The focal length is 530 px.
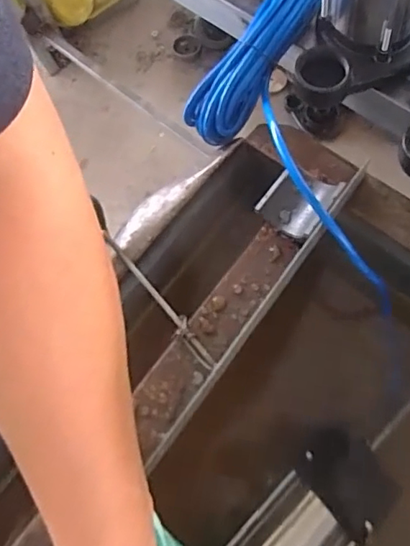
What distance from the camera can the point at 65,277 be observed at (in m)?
0.26

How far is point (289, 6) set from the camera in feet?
1.61

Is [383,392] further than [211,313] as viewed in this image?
Yes

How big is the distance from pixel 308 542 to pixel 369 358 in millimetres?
180

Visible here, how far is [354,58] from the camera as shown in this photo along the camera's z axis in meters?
0.48

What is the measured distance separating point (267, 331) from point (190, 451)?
144mm

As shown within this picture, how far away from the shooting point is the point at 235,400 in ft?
2.08

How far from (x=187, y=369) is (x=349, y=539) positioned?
0.21 m

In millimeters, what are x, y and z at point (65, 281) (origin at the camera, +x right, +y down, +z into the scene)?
(-61, 1, 259)

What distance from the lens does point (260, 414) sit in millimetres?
625

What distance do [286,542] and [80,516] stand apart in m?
0.28

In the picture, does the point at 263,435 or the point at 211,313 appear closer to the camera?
the point at 211,313

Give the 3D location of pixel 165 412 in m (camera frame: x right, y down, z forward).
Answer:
(-0.025, 0.097, 0.440)

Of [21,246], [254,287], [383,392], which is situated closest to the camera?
[21,246]

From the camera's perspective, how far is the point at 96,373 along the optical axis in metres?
0.28

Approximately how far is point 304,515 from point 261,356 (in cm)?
16.4

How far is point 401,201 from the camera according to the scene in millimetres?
457

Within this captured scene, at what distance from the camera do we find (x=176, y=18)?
4.913 ft

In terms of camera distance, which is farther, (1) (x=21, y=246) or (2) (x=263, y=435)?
(2) (x=263, y=435)

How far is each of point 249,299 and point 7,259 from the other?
24.3 centimetres

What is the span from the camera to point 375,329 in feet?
1.98

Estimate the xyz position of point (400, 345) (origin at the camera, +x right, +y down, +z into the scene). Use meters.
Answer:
(0.216, 0.076, 0.589)

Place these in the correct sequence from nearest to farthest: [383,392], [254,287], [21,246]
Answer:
1. [21,246]
2. [254,287]
3. [383,392]
